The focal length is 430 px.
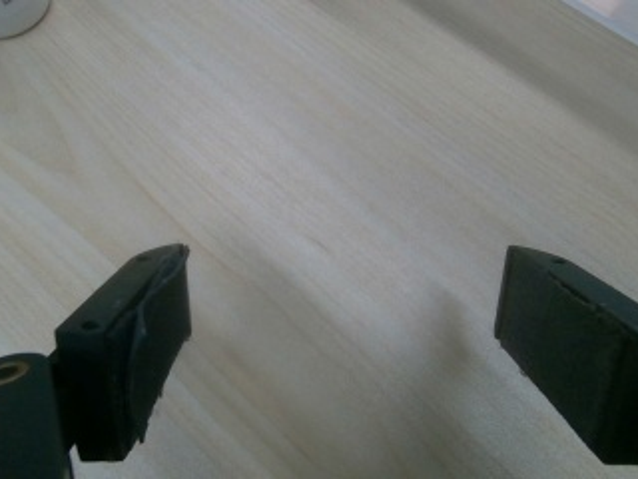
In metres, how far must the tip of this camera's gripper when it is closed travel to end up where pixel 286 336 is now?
0.024

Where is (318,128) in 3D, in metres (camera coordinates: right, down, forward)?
(0.000, -0.034, 0.134)

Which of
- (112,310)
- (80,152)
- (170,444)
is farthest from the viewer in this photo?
(80,152)

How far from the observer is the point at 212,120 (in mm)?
134

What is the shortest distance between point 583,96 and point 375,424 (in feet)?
0.392

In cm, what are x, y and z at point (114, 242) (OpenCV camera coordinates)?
(-5.9, 0.1, 12.2)

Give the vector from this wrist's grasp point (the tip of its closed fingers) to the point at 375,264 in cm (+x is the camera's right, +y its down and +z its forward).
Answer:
(1.1, 0.1, 1.0)

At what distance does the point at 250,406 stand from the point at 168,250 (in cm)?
4.8

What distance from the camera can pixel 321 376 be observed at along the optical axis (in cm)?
11.4

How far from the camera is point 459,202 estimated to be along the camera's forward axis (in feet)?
0.423

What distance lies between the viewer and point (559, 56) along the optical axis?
0.475ft

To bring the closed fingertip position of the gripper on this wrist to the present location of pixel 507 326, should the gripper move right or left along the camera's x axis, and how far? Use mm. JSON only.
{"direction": "right", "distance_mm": 40}

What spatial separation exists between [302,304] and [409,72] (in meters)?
0.082

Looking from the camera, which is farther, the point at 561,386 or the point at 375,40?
the point at 375,40

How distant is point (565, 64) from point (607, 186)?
0.142 feet

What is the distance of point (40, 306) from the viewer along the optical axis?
0.116m

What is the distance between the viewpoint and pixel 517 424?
0.113m

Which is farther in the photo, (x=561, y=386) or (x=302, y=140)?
(x=302, y=140)

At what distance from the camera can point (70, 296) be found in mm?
117

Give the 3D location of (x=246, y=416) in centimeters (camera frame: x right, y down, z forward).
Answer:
(-1.9, 4.5, 11.1)

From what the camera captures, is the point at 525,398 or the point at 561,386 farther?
the point at 525,398

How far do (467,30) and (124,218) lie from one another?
126mm

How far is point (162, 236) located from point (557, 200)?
11.6cm

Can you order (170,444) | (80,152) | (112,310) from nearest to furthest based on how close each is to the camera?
1. (112,310)
2. (170,444)
3. (80,152)

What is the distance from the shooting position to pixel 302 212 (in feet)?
0.415

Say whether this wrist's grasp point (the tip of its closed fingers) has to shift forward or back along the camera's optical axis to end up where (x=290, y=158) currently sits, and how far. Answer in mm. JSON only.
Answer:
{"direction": "forward", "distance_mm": 18}

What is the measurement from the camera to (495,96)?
0.140m
